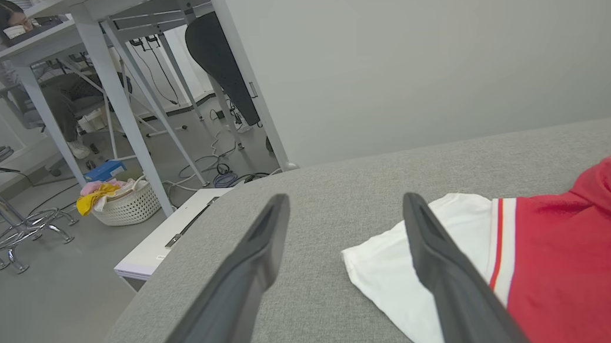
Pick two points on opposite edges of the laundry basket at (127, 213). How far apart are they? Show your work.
True size ≈ 13.2 cm
Opposite edges: (120, 195), (131, 224)
Apparent size = √((131 − 120)² + (224 − 195)²) = 31 px
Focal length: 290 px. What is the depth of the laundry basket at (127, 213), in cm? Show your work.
Depth = focal length × true size ÷ apparent size = 290 × 13.2 ÷ 31 = 123.5 cm
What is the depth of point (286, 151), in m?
0.727
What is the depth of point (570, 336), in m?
0.150
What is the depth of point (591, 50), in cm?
49.1
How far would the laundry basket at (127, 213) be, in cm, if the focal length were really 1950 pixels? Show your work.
Depth = focal length × true size ÷ apparent size = 1950 × 13.2 ÷ 31 = 830.3 cm
